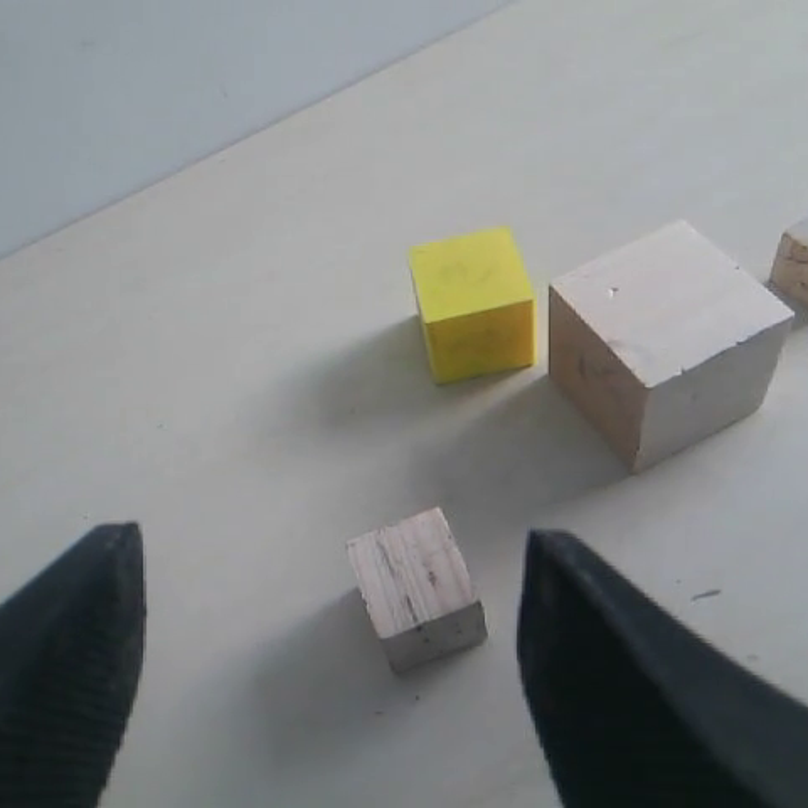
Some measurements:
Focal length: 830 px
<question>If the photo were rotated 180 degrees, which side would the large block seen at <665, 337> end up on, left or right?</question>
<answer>Left</answer>
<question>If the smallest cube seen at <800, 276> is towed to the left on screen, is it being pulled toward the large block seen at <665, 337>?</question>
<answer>Yes</answer>
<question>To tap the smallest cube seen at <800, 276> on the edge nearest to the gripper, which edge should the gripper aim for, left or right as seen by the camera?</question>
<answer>Left</answer>
